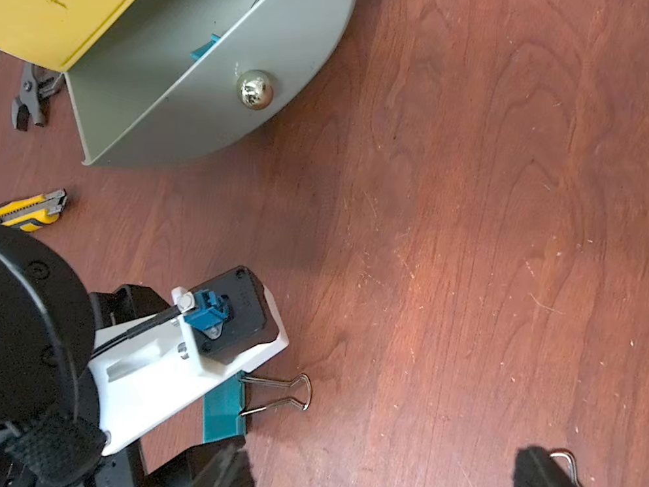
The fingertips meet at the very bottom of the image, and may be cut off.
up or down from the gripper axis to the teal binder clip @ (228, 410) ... down
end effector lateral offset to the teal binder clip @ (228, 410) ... 111 mm to the left
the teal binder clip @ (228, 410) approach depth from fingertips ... 156 mm
